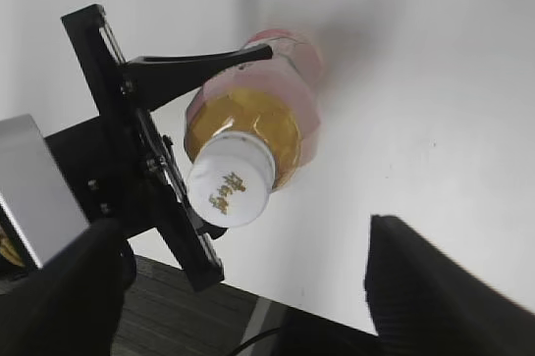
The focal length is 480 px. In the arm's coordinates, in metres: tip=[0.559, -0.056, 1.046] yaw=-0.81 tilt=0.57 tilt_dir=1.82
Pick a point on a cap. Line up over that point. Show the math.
Cap: pixel (232, 186)
Going straight down, the gripper lands at: (417, 134)
Gap right in the picture ≈ -0.026 m
Gap up in the picture ≈ 0.006 m (as if seen from straight overhead; perspective puts the point's pixel below the landing spot)
Picture right, in the arm's axes = (cos(yaw), sin(yaw)) = (cos(-0.81), sin(-0.81)) = (0.689, -0.724)
Picture up, in the arm's axes = (-sin(yaw), cos(yaw)) = (0.724, 0.689)
Move = gap right · picture right + gap up · picture up = -0.026 · (0.689, -0.724) + 0.006 · (0.724, 0.689) = (-0.014, 0.023) m
Target = tip + move = (0.559, -0.056) + (-0.014, 0.023) = (0.545, -0.033) m
Distance to move = √((-0.014)² + 0.023²) = 0.027 m
Lined up to begin with (within 0.02 m)? 0.027 ≥ 0.02, so no
